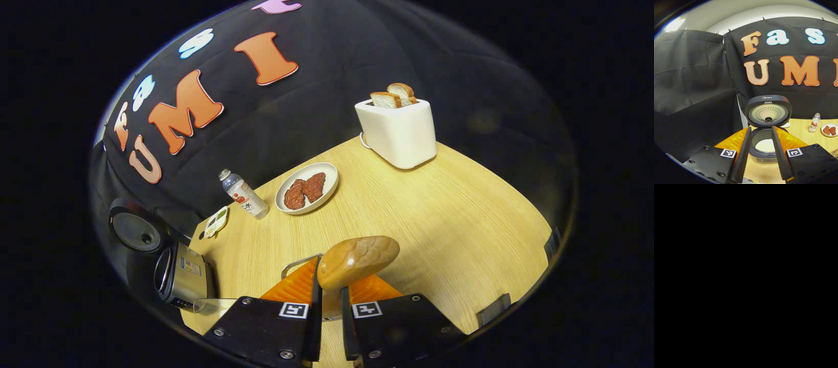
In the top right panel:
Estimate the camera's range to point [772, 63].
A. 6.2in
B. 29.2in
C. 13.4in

B

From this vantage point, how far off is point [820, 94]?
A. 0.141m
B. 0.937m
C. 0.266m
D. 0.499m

D

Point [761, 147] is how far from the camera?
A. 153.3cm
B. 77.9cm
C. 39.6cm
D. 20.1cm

C

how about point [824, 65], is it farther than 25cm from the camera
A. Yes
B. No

A

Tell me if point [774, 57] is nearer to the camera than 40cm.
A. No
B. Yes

A

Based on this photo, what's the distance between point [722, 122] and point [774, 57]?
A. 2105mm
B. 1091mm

B

